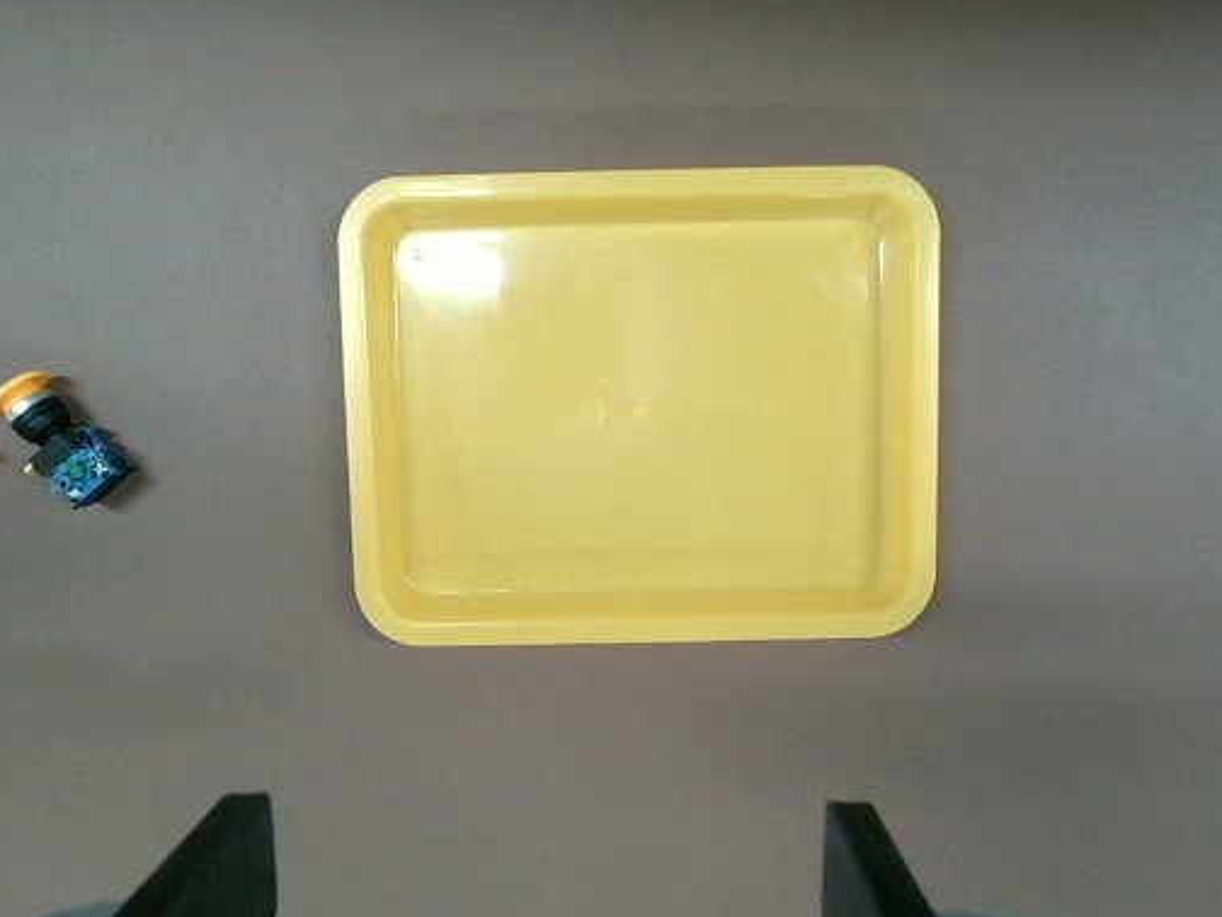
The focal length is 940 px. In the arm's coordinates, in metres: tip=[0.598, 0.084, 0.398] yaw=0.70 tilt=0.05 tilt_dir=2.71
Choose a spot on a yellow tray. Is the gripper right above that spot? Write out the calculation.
Yellow tray: pixel (638, 403)
Spot straight below the gripper: (610, 532)
Error right in the image ≈ 0.018 m
Error up in the image ≈ 0.076 m
Image right, in the arm's axes = (cos(yaw), sin(yaw)) = (cos(0.70), sin(0.70)) = (0.765, 0.644)
Image up, in the arm's axes = (-sin(yaw), cos(yaw)) = (-0.644, 0.765)
Move = error right × image right + error up × image up = 0.018 × (0.765, 0.644) + 0.076 × (-0.644, 0.765) = (-0.035, 0.070) m
Goal = tip + move = (0.598, 0.084) + (-0.035, 0.070) = (0.563, 0.154) m
Length of the move = √((-0.035)² + 0.070²) = 0.078 m
Lined up (within 0.02 m)? 0.078 ≥ 0.02, so no
